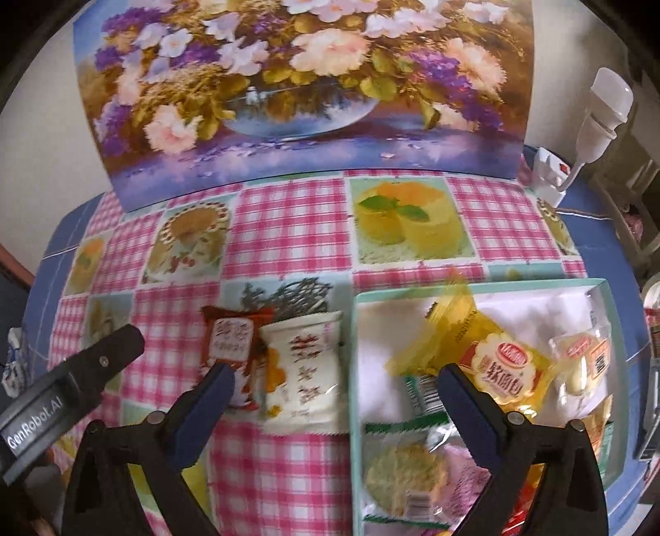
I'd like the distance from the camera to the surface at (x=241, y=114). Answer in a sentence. The surface at (x=241, y=114) sits 8.5 inches from the camera.
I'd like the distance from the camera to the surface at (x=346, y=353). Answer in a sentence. The surface at (x=346, y=353) sits 7.5 inches from the camera.
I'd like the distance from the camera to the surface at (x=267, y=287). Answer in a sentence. The surface at (x=267, y=287) sits 8.6 inches from the camera.
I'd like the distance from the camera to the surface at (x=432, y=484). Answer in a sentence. The surface at (x=432, y=484) sits 4.1 inches from the camera.
